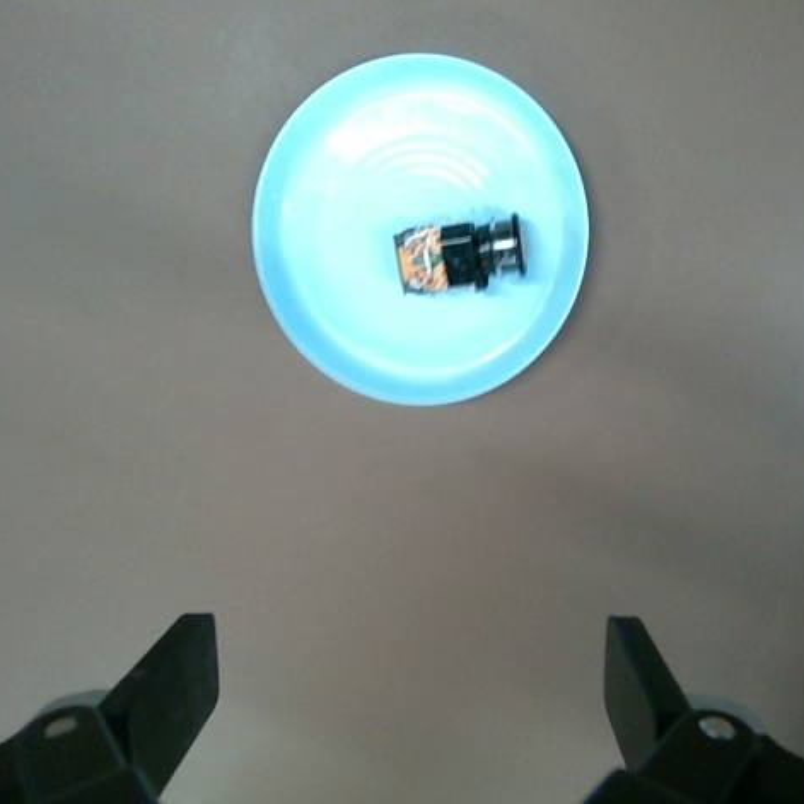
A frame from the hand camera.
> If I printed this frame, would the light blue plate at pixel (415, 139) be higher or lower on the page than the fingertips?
The light blue plate at pixel (415, 139) is higher in the frame.
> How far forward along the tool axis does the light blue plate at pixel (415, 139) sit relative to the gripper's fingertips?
The light blue plate at pixel (415, 139): 211 mm.
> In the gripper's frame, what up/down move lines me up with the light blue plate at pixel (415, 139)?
You'd move 187 mm up.
